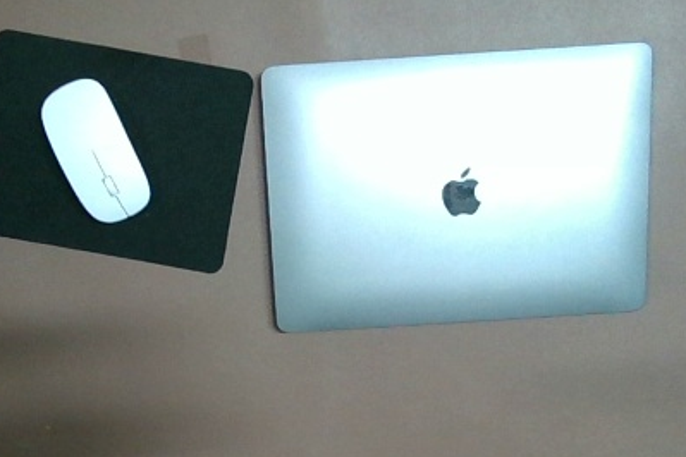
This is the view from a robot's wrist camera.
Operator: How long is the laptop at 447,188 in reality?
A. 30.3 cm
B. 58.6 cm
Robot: A.
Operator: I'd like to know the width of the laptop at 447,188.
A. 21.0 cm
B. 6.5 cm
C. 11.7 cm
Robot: A.
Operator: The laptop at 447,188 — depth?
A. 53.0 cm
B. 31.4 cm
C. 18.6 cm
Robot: A.
